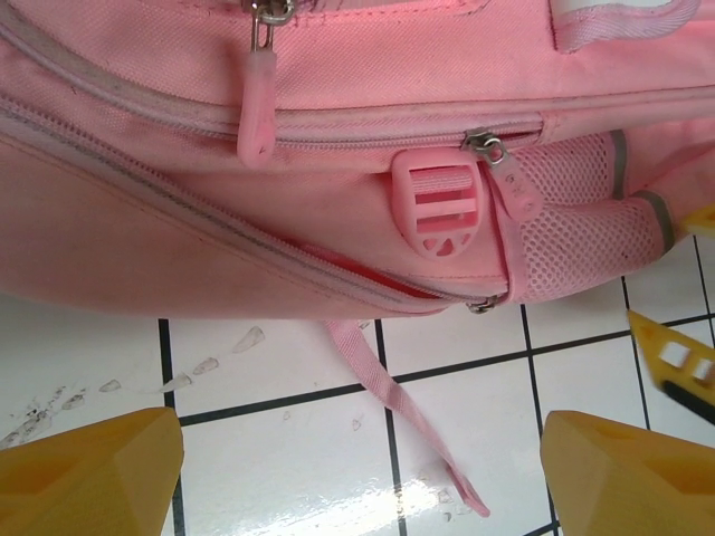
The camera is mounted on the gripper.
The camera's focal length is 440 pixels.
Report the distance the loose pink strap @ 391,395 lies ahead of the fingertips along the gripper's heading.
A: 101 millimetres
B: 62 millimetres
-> A
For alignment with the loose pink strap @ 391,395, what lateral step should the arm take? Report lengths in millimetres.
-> right by 16 millimetres
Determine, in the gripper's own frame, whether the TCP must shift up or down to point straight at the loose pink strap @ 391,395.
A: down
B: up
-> A
